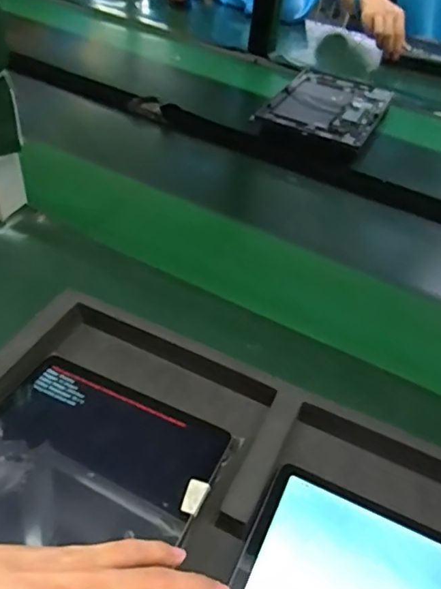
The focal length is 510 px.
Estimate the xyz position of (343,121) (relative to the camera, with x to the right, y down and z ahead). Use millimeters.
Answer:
(189, -264, 795)

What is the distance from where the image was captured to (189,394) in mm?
408

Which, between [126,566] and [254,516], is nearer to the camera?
[126,566]

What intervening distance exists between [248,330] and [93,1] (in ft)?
3.95

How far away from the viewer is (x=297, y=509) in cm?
33.7

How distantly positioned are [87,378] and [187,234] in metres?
0.27

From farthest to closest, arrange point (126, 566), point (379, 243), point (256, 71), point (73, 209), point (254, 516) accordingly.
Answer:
point (256, 71), point (379, 243), point (73, 209), point (254, 516), point (126, 566)

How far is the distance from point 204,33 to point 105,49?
285mm

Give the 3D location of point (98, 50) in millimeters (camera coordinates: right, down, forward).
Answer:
(-300, -598, 1286)

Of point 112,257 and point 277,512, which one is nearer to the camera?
point 277,512

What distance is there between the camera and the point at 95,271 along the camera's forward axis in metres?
0.49

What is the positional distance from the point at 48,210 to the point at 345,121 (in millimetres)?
474

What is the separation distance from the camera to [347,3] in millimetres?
1164

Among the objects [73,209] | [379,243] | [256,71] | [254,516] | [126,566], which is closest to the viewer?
[126,566]

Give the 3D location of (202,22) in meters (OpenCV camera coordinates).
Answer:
(-0.047, -0.727, 1.407)

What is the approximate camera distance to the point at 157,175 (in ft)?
2.85

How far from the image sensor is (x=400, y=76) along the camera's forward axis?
112.6 centimetres

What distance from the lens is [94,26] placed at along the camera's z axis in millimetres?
1251

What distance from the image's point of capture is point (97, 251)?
516mm

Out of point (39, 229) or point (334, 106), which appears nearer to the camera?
point (39, 229)

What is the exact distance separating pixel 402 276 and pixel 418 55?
59.9cm

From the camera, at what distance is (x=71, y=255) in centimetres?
50.7

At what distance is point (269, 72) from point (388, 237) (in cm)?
51.1
